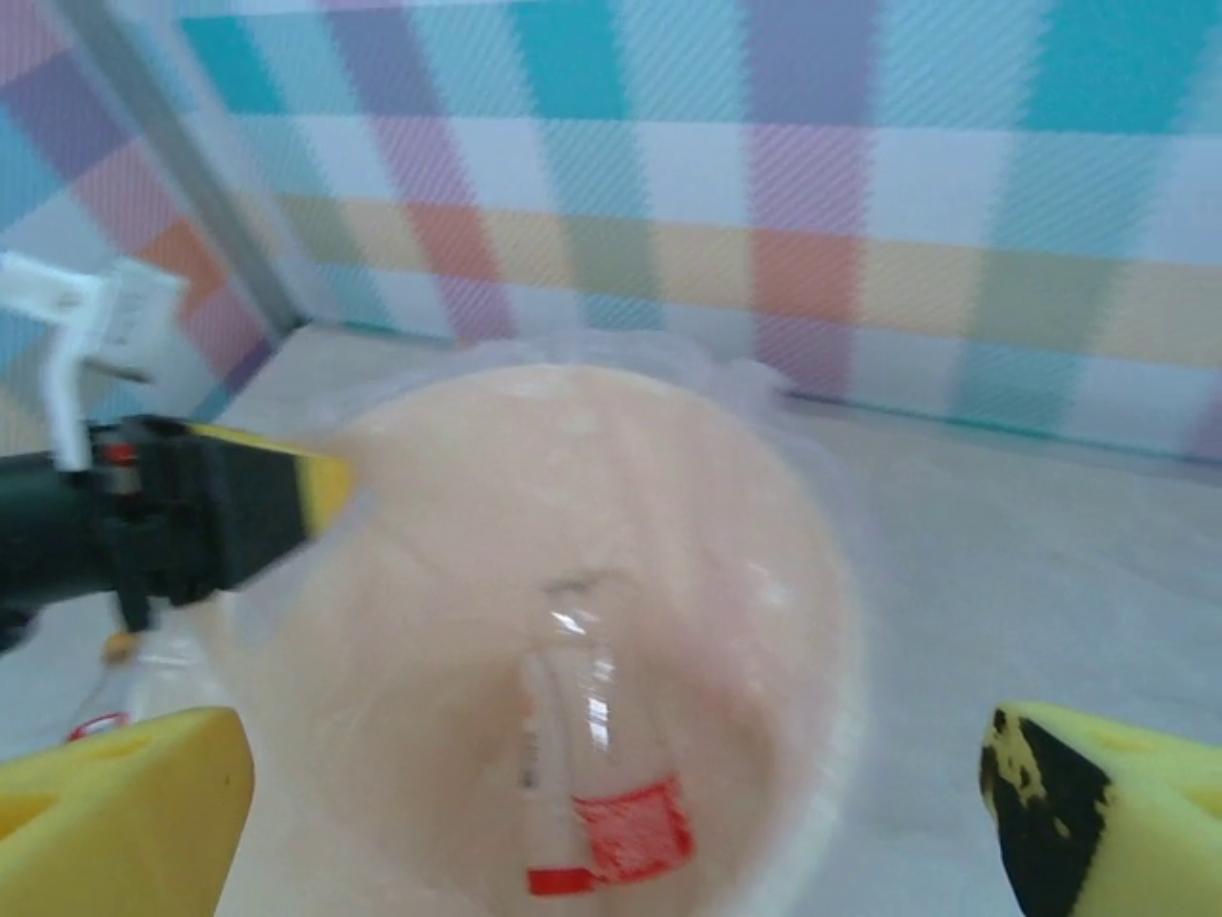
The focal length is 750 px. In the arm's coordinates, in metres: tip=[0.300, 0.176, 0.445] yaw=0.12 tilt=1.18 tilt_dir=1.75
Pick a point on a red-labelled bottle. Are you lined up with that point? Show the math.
Red-labelled bottle: pixel (606, 774)
Spot straight below the gripper: below the picture
Error right in the picture ≈ -0.052 m
Error up in the picture ≈ 0.107 m
Picture right, in the arm's axes = (cos(yaw), sin(yaw)) = (cos(0.12), sin(0.12)) = (0.993, 0.120)
Picture up, in the arm's axes = (-sin(yaw), cos(yaw)) = (-0.120, 0.993)
Move = error right * picture right + error up * picture up = -0.052 * (0.993, 0.120) + 0.107 * (-0.120, 0.993) = (-0.064, 0.100) m
Target = tip + move = (0.300, 0.176) + (-0.064, 0.100) = (0.236, 0.276) m
Length of the move = sqrt((-0.064)^2 + 0.100^2) = 0.119 m
Lined up (within 0.02 m)? 0.119 >= 0.02, so no
